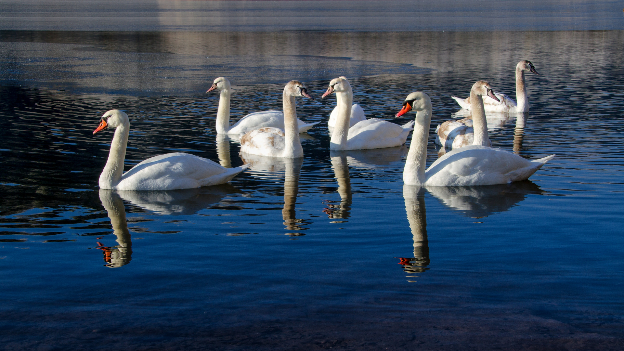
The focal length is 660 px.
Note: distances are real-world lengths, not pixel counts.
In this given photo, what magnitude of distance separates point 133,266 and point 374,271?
86.7 inches

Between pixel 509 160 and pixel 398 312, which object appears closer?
pixel 398 312

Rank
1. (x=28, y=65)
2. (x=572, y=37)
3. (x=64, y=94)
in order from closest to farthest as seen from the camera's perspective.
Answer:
(x=64, y=94) < (x=28, y=65) < (x=572, y=37)

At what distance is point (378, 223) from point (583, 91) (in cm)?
1293

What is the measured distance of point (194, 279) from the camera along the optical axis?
5.70 m

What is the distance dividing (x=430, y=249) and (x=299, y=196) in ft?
8.74

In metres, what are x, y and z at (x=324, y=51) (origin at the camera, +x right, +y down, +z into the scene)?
(0.60, -6.12, 32.38)

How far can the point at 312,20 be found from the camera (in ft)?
202

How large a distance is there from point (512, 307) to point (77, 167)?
7281 millimetres

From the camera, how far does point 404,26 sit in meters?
50.1

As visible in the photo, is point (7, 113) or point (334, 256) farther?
point (7, 113)

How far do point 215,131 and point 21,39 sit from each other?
27.9m

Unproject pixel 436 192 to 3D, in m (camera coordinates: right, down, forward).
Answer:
(1.66, 0.23, 8.71)

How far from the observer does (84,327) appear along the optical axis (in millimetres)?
4855

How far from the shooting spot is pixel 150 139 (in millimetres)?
12195

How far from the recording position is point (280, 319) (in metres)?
4.95

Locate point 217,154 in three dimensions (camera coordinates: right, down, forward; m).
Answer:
(-1.70, -0.38, 11.79)

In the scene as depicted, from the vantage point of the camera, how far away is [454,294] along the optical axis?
5320 millimetres

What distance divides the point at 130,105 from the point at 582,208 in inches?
458

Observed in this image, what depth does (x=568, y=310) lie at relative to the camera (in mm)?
5020

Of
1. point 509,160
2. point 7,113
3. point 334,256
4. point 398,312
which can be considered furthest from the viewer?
point 7,113

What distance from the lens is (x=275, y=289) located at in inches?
215

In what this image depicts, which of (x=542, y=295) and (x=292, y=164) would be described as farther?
(x=292, y=164)
